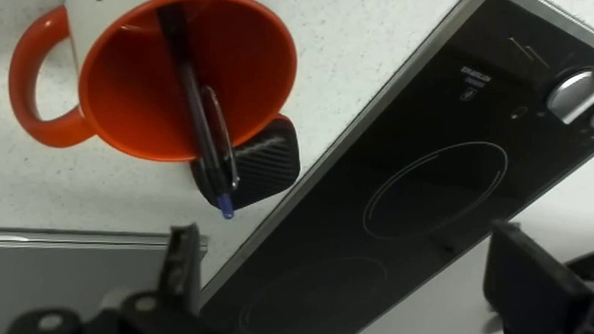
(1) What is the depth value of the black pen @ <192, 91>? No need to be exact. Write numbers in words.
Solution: Twenty-two centimetres
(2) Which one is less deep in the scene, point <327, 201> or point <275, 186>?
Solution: Point <275, 186>
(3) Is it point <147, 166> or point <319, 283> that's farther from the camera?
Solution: Point <319, 283>
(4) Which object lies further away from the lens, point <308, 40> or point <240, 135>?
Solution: Point <308, 40>
